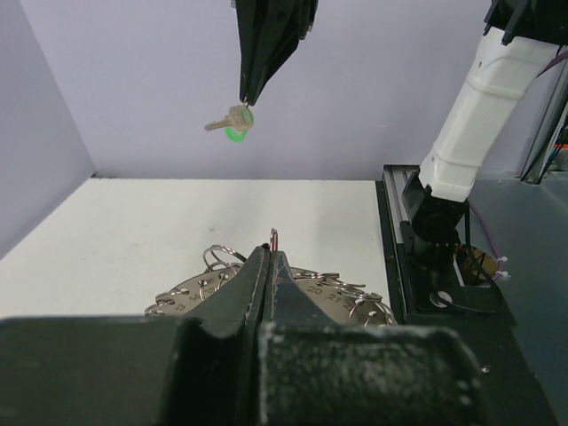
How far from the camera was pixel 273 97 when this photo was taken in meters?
0.739

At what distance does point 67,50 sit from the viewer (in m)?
0.737

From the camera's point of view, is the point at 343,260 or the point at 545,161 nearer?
the point at 343,260

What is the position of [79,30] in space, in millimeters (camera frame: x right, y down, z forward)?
(-417, -383, 710)

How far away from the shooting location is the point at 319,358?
32 millimetres

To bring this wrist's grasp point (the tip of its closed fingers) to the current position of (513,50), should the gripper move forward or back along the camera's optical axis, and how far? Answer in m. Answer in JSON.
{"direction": "forward", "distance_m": 0.191}

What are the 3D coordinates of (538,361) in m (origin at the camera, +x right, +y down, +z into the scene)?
(0.313, 0.177, 0.421)

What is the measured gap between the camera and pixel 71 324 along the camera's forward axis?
0.034 m

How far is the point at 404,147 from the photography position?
0.770 m

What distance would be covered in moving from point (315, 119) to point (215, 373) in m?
0.750

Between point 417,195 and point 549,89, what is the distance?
397 millimetres

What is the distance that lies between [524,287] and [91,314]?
651 mm

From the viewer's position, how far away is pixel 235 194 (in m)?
0.762

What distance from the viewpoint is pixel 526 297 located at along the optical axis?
49.5 cm

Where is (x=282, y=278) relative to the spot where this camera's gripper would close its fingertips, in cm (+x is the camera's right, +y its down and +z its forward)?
(0.5, 0.2, -4.2)

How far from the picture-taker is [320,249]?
0.606 metres

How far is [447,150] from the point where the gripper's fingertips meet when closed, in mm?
366

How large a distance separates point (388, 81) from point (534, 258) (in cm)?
41.2

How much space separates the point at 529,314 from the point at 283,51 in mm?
469

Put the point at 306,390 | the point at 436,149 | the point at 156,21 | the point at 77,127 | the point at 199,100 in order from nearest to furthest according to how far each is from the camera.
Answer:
the point at 306,390, the point at 436,149, the point at 156,21, the point at 199,100, the point at 77,127

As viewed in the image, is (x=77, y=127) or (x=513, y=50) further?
(x=77, y=127)

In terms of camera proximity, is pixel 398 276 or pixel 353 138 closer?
pixel 398 276

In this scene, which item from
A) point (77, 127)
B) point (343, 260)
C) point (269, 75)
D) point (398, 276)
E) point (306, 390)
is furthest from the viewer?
point (77, 127)

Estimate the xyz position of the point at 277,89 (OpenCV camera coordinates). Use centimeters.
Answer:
(-1.0, -26.6, 72.7)

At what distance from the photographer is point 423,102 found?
705mm

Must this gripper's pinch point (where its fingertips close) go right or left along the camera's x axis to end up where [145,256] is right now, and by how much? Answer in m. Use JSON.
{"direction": "left", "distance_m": 0.239}

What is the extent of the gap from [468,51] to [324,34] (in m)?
0.268
